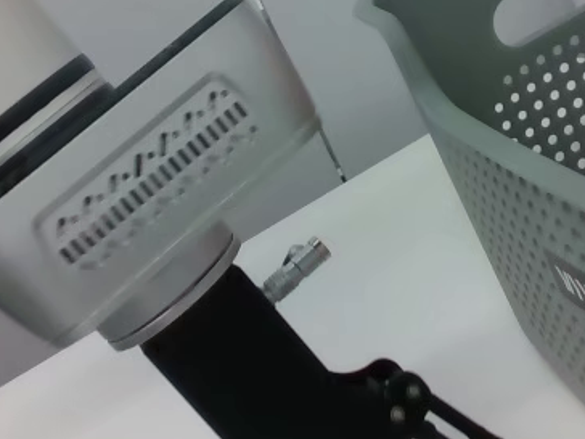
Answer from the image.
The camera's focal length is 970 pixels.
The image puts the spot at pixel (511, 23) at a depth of 81.8 cm.
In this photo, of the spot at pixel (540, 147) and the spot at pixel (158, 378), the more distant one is the spot at pixel (158, 378).
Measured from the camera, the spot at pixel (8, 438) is 63.8 cm away.
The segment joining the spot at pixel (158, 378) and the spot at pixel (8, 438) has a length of 10.8 cm.
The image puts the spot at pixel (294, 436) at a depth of 33.7 cm.
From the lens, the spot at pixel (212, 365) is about 32.5 cm away.
